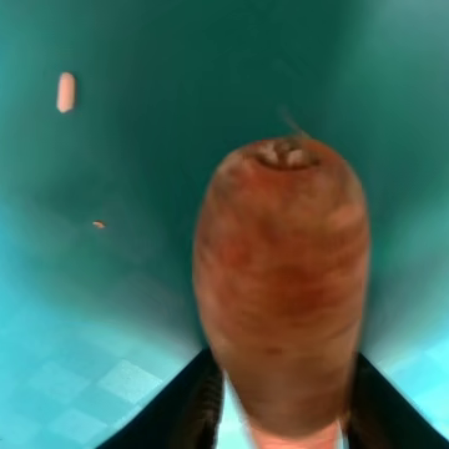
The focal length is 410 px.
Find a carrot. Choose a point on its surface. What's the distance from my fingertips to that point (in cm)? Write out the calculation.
Where the fingertips would meet: at (279, 369), depth ≈ 9.5 cm
Carrot: at (283, 230), depth ≈ 6.8 cm
Ahead = object depth - fingertip depth = 6.8 - 9.5 = -2.7 cm
Right of the fingertips ≈ 0.1 cm
Down from the fingertips ≈ -3.3 cm
Distance = sqrt(ahead^2 + right^2 + down^2) = sqrt((-2.7)^2 + 0.1^2 + (-3.3)^2) = 4.3 cm
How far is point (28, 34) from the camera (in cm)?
6.0
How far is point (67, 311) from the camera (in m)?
0.087
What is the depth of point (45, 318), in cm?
8.8
